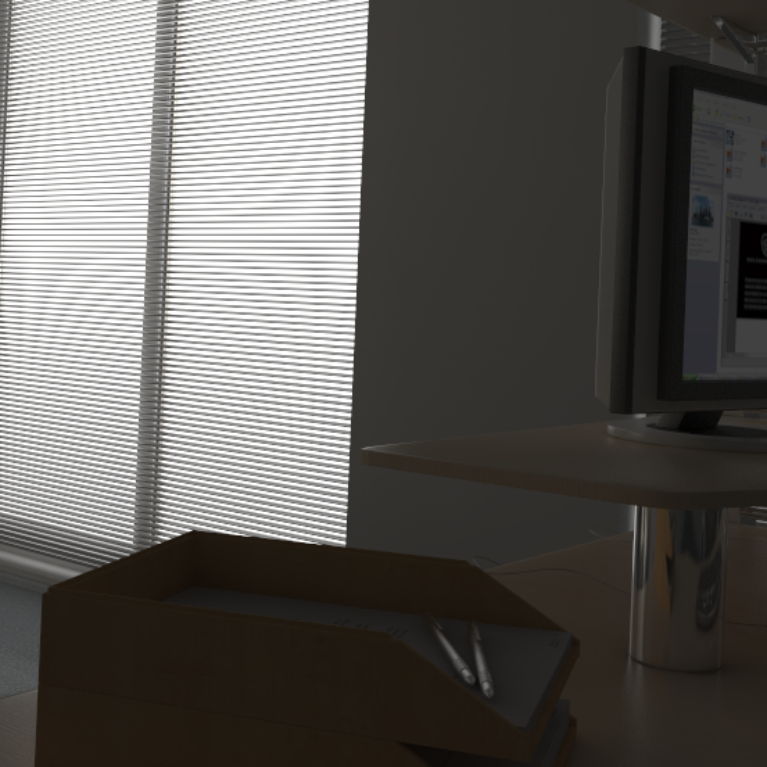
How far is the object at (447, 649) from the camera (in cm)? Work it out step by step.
Endpoints: (425, 615), (474, 685)
True size ≈ 5.7 cm
Apparent size = sqrt((474 - 425)^2 + (685 - 615)^2) = 85 px
Focal length ≈ 1230 px
Distance from the camera = focal length * true size / apparent size = 1230 * 5.7 / 85 = 82.5 cm
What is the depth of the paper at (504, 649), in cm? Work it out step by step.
Endpoints: (184, 589), (536, 718)
True size ≈ 25.2 cm
Apparent size = sqrt((536 - 184)^2 + (718 - 589)^2) = 375 px
Distance from the camera = focal length * true size / apparent size = 1230 * 25.2 / 375 = 82.7 cm
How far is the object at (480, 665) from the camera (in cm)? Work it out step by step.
Endpoints: (469, 623), (489, 698)
True size ≈ 5.0 cm
Apparent size = sqrt((489 - 469)^2 + (698 - 623)^2) = 78 px
Distance from the camera = focal length * true size / apparent size = 1230 * 5.0 / 78 = 78.8 cm
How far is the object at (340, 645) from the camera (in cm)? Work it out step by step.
Endpoints: (48, 591), (568, 673)
True size ≈ 35.5 cm
Apparent size = sqrt((568 - 48)^2 + (673 - 591)^2) = 526 px
Distance from the camera = focal length * true size / apparent size = 1230 * 35.5 / 526 = 83.0 cm
